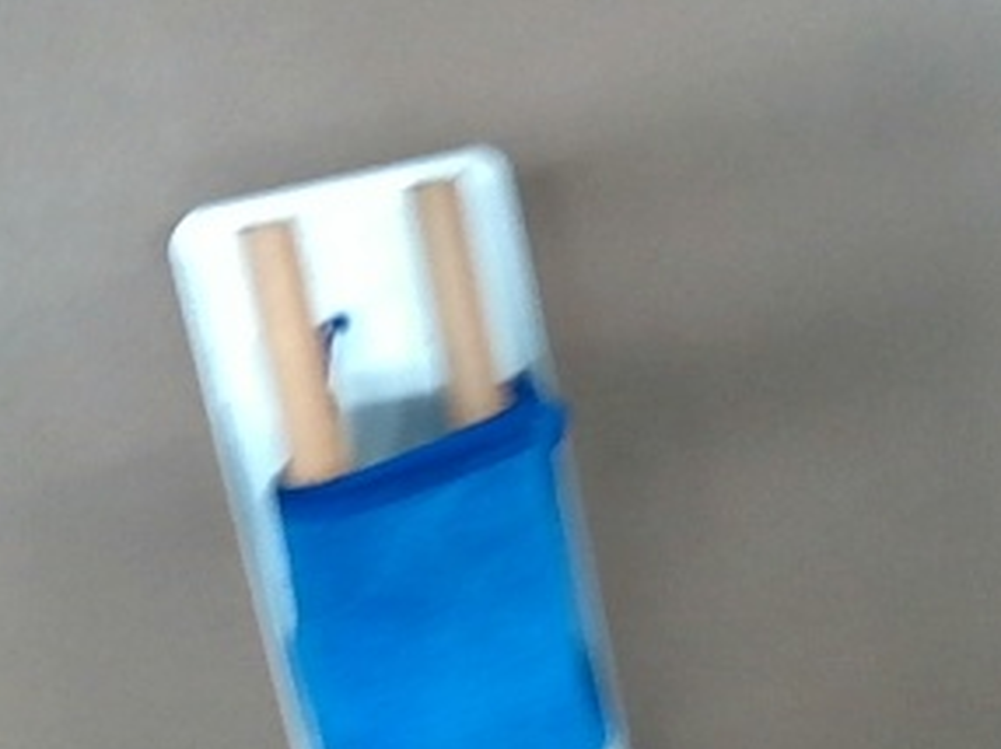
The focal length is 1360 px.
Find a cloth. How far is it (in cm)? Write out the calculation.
Pixel: (446, 680)
Opposite edges: (320, 738), (598, 703)
Span in pixels = √((598 - 320)² + (738 - 703)²) = 280 px
Physical span ≈ 7.2 cm
Distance from the camera = focal length × physical span / span in pixels = 1360 × 7.2 / 280 = 35.0 cm
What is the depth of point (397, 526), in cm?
30.7
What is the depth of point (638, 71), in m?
0.425
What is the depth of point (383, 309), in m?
0.413
